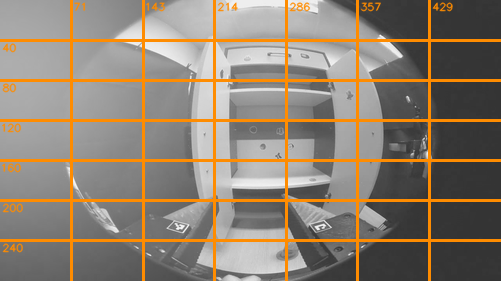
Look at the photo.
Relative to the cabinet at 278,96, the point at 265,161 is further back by 19.9 centimeters.
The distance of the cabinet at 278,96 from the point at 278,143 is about 30.2 centimeters.
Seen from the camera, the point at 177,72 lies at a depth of 69.5 centimeters.
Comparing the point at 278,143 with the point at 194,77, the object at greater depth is the point at 194,77.
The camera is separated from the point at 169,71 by 62.6 centimeters.
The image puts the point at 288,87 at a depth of 66.1 centimeters.
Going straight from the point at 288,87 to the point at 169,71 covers 85.0 centimeters.
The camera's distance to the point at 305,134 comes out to 70.3 centimeters.
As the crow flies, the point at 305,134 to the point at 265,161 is 29.8 centimeters.
